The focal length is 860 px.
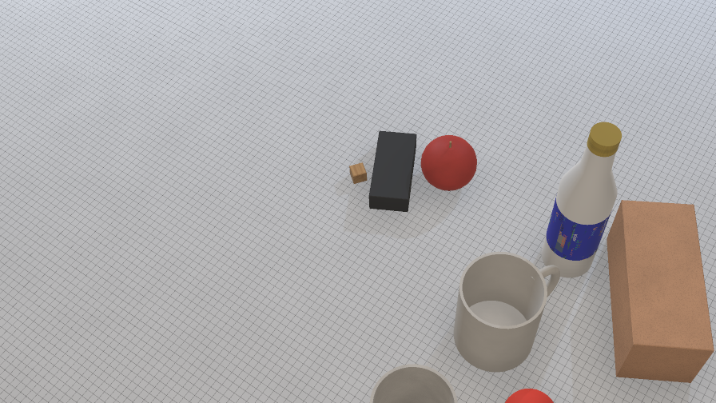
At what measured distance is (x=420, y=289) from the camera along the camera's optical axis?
1.01 m

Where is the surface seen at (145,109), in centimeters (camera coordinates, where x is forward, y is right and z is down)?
(117.8, -29.0, -12.5)

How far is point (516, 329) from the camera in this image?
0.86 m

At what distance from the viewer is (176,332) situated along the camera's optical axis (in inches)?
38.92

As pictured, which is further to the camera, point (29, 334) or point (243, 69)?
point (243, 69)

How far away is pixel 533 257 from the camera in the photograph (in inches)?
40.42

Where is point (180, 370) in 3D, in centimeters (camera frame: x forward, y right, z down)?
(96.2, -19.7, 18.8)

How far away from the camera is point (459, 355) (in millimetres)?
960

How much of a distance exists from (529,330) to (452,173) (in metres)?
0.24

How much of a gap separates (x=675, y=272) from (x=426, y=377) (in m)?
0.29

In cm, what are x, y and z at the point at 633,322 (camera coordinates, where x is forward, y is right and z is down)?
(88.3, 28.1, 12.4)

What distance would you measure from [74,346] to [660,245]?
0.66 meters

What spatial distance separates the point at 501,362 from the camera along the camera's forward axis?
3.037 feet

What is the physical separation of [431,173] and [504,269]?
17.2 centimetres

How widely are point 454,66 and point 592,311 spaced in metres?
0.40

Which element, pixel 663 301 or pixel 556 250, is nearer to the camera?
pixel 663 301

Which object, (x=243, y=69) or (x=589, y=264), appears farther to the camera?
(x=243, y=69)

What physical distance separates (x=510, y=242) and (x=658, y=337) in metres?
0.22

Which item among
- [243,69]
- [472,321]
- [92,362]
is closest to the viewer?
[472,321]

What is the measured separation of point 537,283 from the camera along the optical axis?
2.964 ft

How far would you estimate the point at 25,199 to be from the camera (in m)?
1.10

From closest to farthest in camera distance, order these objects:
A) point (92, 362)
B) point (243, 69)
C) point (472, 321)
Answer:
1. point (472, 321)
2. point (92, 362)
3. point (243, 69)

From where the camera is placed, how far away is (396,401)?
0.91 meters
